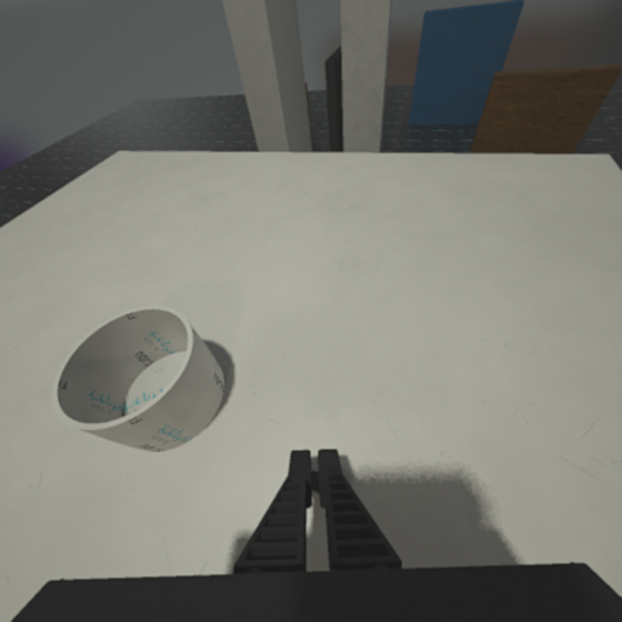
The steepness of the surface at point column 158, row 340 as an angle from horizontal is 88 deg.
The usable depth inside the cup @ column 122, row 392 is 58mm.
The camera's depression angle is 51 deg.
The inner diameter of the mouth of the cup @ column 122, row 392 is 80mm.
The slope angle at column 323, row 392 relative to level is 0 deg.
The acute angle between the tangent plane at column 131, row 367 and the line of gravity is 3 deg.
